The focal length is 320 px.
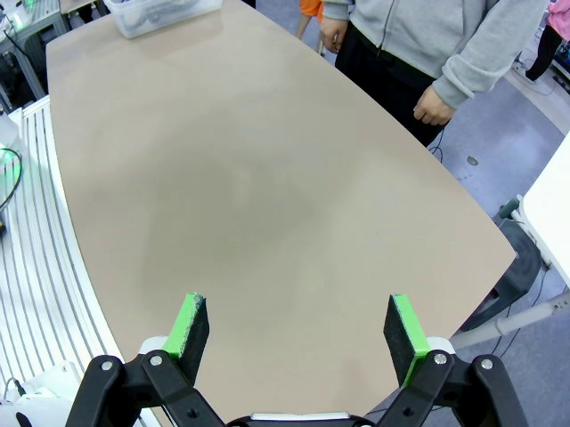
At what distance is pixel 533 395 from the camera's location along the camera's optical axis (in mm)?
1095

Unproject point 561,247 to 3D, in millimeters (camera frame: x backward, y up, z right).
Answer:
(-491, -57, 569)

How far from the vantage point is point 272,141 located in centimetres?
53.2

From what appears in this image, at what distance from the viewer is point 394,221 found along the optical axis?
47.7cm

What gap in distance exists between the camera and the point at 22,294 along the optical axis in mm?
499

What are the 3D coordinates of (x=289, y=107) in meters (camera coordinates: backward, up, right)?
(-0.578, 0.212, 0.004)

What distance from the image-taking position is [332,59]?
2.178 meters

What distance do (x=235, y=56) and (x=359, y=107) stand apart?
300 mm

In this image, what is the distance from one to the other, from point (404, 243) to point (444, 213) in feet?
0.337

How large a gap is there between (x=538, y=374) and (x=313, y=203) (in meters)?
1.640

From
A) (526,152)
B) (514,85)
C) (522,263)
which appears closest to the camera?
(522,263)

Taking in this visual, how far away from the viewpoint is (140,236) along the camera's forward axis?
1.414 ft

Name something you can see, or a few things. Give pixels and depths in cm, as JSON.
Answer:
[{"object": "bin", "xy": [165, 13], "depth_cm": 67.0}, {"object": "bare tabletop", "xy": [249, 196], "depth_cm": 47.7}]

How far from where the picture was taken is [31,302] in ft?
1.622

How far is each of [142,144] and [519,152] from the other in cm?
245.0

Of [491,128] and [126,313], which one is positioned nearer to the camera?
[126,313]

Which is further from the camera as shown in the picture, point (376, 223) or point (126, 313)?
point (376, 223)

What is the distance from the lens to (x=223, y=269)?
42.0 centimetres
